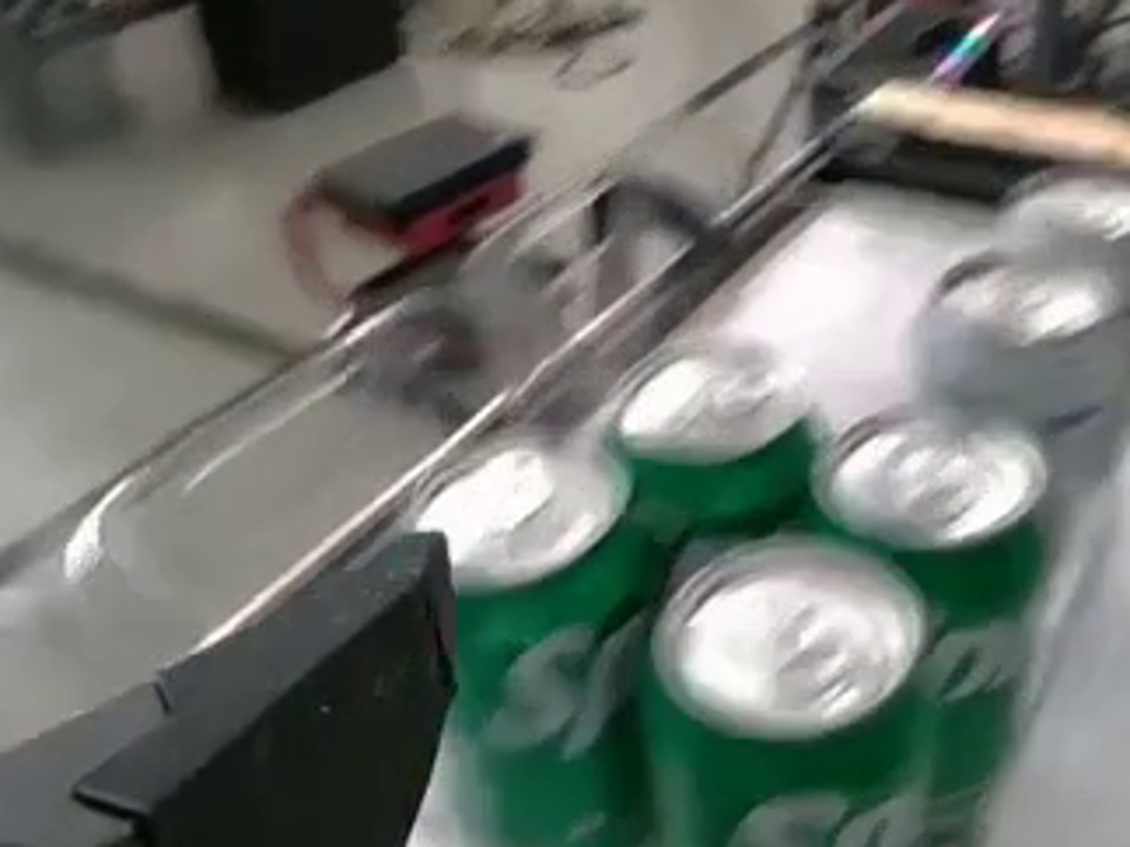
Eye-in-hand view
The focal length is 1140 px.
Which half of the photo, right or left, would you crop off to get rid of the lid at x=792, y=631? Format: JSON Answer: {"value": "right"}
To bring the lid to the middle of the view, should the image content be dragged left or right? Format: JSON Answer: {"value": "left"}
